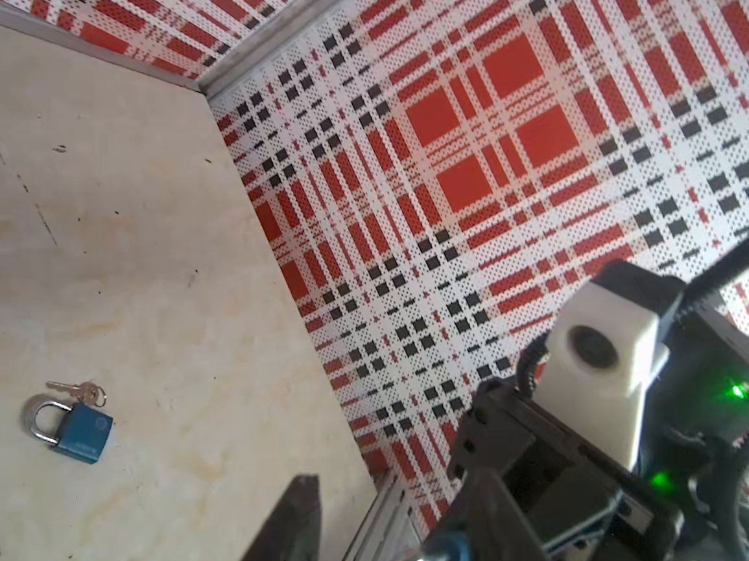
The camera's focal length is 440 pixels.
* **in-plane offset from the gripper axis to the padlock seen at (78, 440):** 25.4 centimetres left, then 20.3 centimetres down.
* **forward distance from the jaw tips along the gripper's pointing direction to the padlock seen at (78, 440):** 19.5 centimetres.
